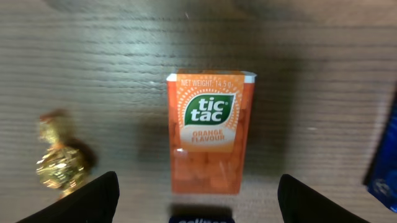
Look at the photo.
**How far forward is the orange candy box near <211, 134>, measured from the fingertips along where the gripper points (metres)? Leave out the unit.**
0.009

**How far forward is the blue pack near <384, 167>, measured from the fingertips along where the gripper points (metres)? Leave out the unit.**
0.023

